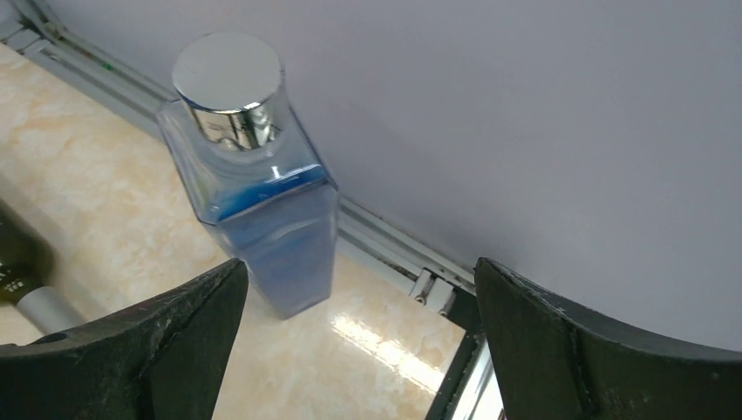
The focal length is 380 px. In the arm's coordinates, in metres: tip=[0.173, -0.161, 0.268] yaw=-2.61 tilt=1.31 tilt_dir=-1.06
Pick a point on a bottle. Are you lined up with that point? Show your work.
Bottle: pixel (261, 190)
Where the gripper would land if it went straight down: (341, 341)
Gap right in the picture ≈ -0.042 m
Gap up in the picture ≈ 0.029 m
Picture right, in the arm's axes = (cos(yaw), sin(yaw)) = (cos(-2.61), sin(-2.61)) = (-0.862, -0.507)
Picture up, in the arm's axes = (-sin(yaw), cos(yaw)) = (0.507, -0.862)
Move = gap right × picture right + gap up × picture up = -0.042 × (-0.862, -0.507) + 0.029 × (0.507, -0.862) = (0.051, -0.004) m
Goal = tip + move = (0.173, -0.161) + (0.051, -0.004) = (0.224, -0.165) m
Length of the move = √(0.051² + (-0.004)²) = 0.051 m
Lined up (within 0.02 m)? 0.051 ≥ 0.02, so no
